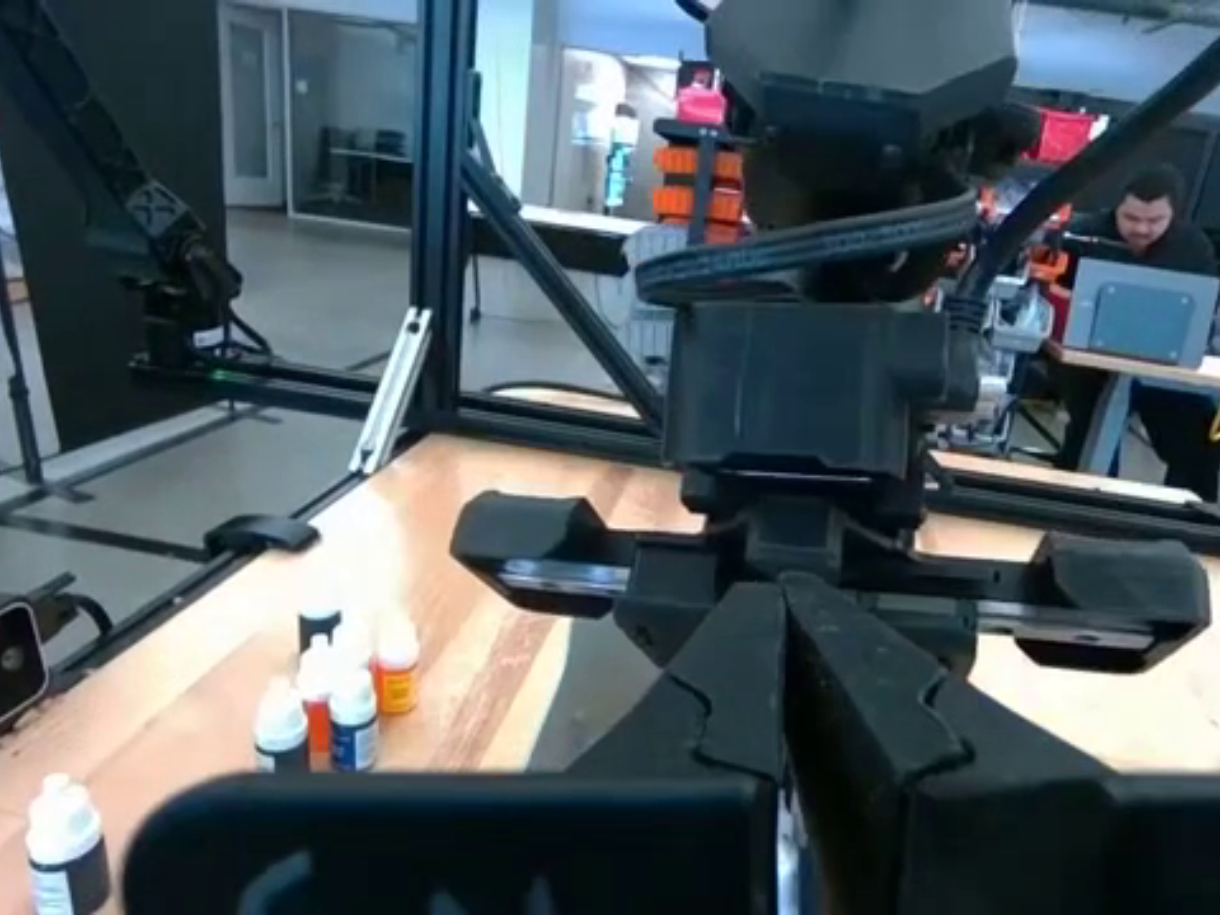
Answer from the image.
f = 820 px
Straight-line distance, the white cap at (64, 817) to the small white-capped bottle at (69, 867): 1.7 centimeters.
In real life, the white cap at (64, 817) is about 2.5 centimeters long.
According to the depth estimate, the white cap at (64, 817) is 24.8 centimeters from the camera.
